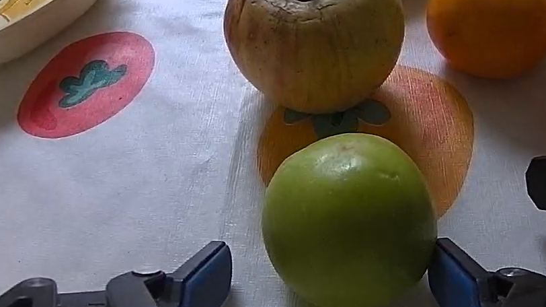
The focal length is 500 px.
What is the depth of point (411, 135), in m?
0.205
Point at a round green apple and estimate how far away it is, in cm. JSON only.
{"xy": [347, 221], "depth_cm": 12.0}
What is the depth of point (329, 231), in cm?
12.1
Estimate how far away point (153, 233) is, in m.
0.177
